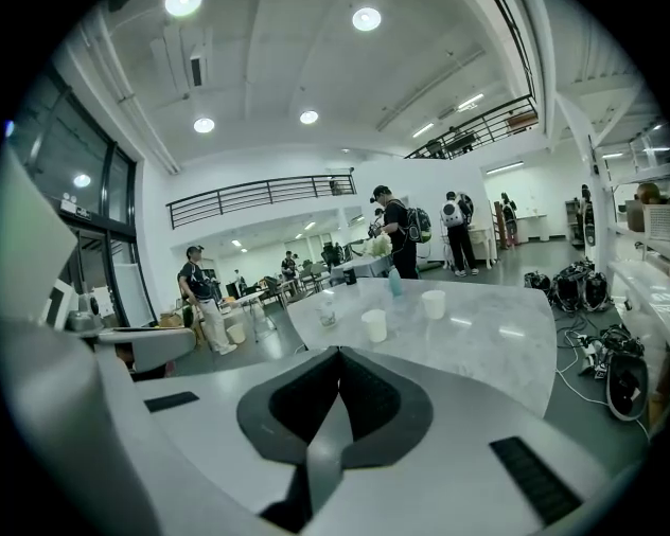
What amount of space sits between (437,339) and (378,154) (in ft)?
25.715

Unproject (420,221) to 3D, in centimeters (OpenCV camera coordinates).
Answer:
(95.2, -52.0, 162.8)

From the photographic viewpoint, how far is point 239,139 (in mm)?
3762

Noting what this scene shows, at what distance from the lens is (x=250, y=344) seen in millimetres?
2176

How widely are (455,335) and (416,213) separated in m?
1.642

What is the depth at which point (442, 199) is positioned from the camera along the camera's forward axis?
9.896ft

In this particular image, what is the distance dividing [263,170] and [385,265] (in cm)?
491.5

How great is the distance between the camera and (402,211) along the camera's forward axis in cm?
167.9

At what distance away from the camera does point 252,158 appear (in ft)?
14.126

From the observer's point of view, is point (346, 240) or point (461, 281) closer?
point (461, 281)

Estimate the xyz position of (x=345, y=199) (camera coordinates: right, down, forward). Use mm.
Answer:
(348, -2414, 5391)

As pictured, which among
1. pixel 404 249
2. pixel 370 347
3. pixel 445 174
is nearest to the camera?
pixel 370 347

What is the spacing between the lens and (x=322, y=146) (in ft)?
16.548

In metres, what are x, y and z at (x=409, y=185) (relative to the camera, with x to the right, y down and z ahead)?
(1.890, -2.104, 3.599)

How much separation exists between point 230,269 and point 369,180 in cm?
570.1

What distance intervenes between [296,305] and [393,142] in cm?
829.5

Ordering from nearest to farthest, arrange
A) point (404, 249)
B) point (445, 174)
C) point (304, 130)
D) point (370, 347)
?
point (370, 347)
point (404, 249)
point (445, 174)
point (304, 130)

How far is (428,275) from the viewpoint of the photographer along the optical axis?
9.927 ft

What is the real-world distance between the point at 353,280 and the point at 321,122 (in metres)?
6.161

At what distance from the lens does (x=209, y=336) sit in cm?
207.0

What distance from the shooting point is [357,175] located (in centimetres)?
513.1

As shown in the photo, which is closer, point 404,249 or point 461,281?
point 404,249

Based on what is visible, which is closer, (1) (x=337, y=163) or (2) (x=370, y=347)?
(2) (x=370, y=347)
